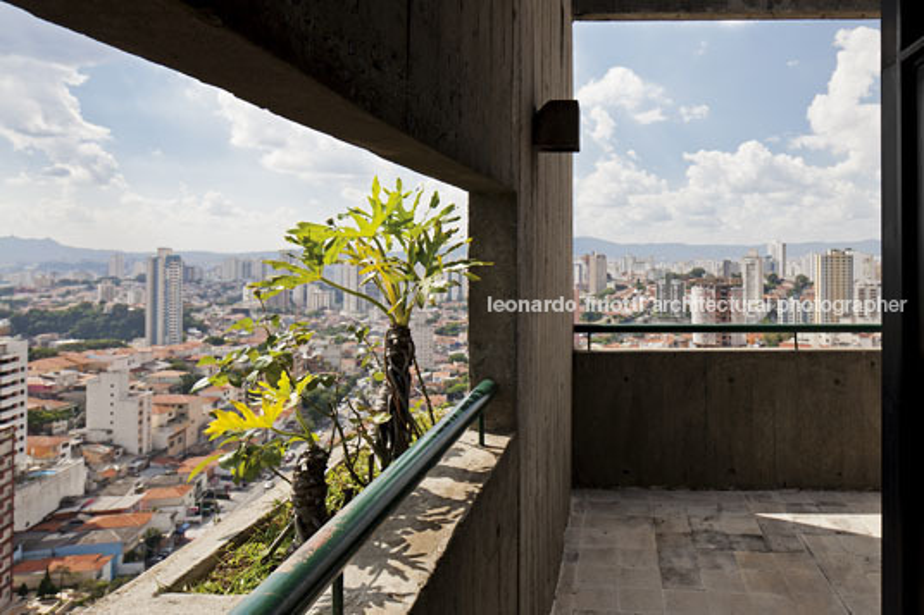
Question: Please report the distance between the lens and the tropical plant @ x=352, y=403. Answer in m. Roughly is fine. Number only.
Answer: 3.0

